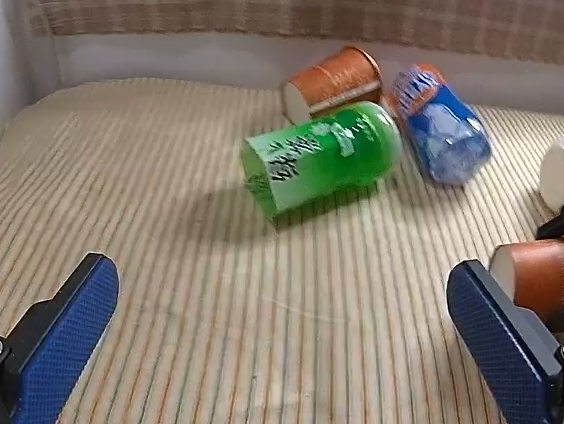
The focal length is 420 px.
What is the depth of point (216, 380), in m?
0.211
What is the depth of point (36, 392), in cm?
6.2
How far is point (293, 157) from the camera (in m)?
0.288
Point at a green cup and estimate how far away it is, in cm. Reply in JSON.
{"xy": [289, 166], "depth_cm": 28.6}
